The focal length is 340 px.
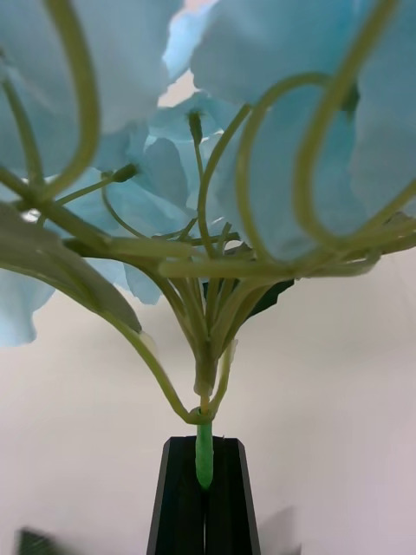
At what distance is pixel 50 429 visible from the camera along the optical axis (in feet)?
0.717

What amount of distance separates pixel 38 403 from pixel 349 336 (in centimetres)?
21.1

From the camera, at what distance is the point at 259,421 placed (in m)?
0.229

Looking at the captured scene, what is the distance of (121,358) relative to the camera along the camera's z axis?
220 mm

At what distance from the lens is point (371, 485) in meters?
0.238

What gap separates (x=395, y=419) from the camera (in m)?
0.237

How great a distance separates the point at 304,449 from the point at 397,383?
7.9cm

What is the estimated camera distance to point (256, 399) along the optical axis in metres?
0.228

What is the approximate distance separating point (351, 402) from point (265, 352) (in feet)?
0.233

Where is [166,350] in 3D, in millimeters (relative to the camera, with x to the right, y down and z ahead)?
(-26, 48, 222)

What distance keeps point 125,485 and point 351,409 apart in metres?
0.162

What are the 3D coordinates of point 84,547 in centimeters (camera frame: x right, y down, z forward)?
(-8.1, 18.0, 22.4)

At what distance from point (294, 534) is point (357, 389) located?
111 mm

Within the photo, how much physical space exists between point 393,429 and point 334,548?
0.094 meters

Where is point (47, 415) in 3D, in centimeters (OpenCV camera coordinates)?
(-10.3, 8.9, 21.8)

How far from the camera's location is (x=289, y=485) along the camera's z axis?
9.16 inches

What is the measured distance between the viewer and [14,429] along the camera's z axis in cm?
21.7

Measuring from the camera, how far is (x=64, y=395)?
0.218m
